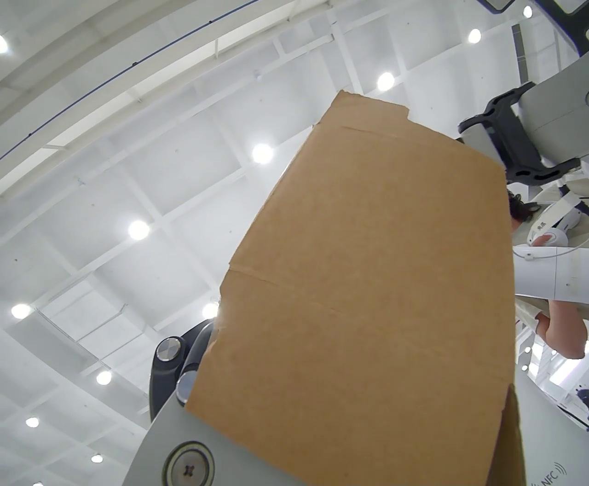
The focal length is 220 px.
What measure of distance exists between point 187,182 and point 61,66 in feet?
6.916

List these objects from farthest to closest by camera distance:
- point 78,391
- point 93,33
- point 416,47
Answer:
point 78,391 → point 416,47 → point 93,33

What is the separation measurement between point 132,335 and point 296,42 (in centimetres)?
606.3

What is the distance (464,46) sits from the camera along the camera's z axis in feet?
9.328

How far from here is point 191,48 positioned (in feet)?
8.899

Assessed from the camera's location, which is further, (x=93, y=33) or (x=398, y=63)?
(x=398, y=63)

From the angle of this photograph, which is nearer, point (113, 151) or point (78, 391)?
point (113, 151)

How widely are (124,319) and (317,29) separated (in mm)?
6050

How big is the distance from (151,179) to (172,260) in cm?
154.1

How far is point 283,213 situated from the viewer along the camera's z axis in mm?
67

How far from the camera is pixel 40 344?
3.838 metres

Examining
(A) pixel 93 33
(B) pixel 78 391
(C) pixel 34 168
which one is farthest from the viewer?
(B) pixel 78 391

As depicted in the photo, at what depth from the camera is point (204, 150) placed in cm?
373.0

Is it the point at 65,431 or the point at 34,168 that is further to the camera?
the point at 65,431

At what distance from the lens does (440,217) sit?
0.213ft

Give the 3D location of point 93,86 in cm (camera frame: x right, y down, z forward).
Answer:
(-241.6, -196.0, 269.2)

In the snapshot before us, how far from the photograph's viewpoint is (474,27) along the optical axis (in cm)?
276.2

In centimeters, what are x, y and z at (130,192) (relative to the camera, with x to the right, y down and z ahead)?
(-255.3, -76.7, 373.8)

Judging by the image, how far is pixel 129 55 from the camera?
2.624m

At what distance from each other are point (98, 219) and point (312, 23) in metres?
4.678

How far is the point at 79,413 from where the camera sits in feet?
14.026

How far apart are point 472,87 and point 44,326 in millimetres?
8468

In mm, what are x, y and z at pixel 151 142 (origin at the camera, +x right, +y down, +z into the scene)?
(-2105, -1545, 3543)
